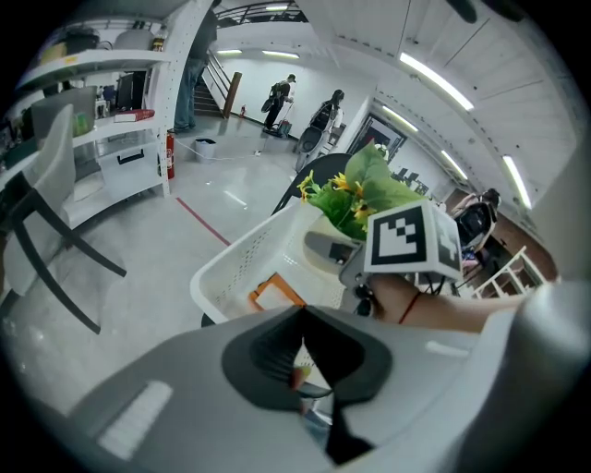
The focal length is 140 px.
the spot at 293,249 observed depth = 481 millimetres
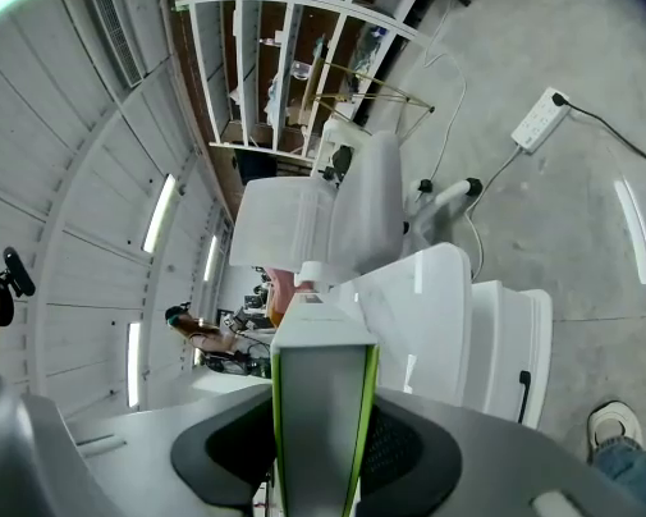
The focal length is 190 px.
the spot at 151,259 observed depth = 2721 millimetres
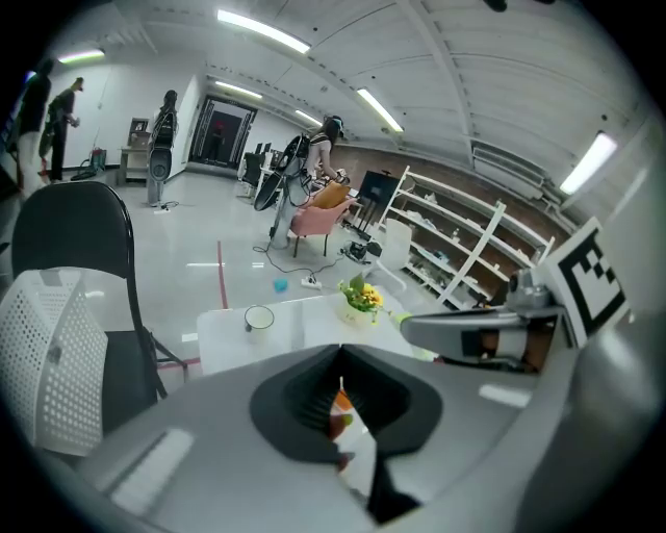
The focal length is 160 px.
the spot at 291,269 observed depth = 1562 millimetres
